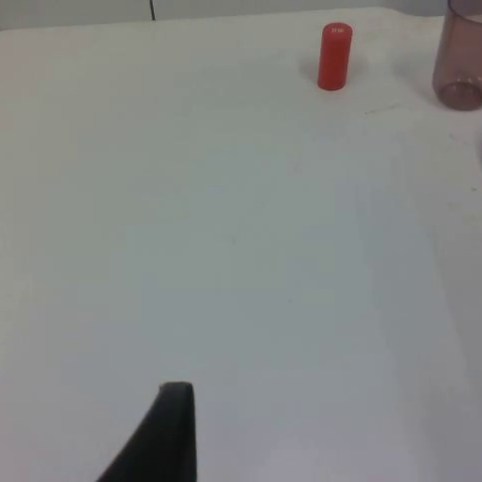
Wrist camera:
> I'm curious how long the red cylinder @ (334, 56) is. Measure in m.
approximately 0.068 meters
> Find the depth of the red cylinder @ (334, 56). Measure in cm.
approximately 61.1 centimeters
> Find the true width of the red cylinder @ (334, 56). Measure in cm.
approximately 2.7 centimeters
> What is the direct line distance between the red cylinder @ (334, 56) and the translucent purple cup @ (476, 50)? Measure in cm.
approximately 12.9 centimeters
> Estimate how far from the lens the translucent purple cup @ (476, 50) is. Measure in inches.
approximately 21.6 inches
